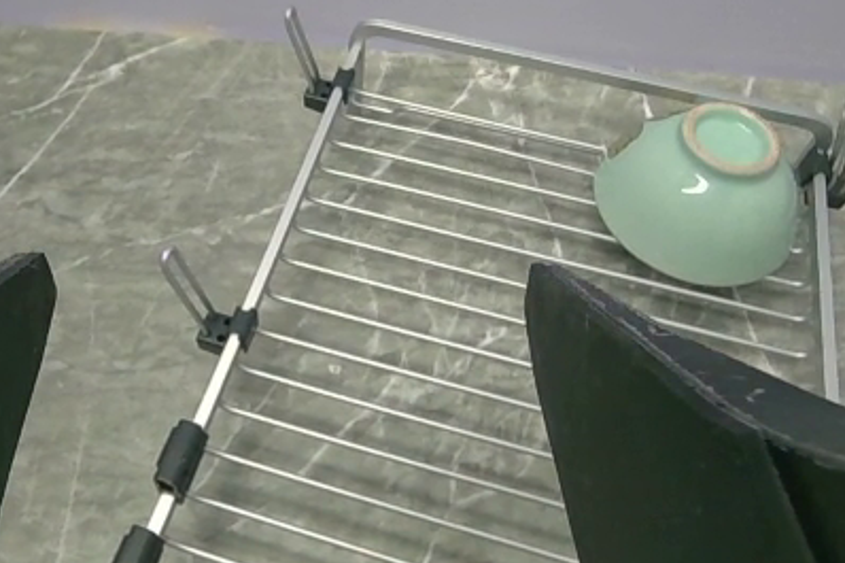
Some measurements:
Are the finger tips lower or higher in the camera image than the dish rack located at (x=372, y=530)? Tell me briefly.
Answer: In the camera image, the finger tips appear higher than the dish rack located at (x=372, y=530).
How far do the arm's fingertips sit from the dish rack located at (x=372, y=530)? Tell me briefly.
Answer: About 33.2 centimeters from the dish rack located at (x=372, y=530).
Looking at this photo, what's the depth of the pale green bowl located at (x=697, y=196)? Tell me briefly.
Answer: The depth is 45.4 centimeters.
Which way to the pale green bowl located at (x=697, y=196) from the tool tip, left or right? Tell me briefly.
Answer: I'd say right.
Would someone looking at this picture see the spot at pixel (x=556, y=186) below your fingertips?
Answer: No.
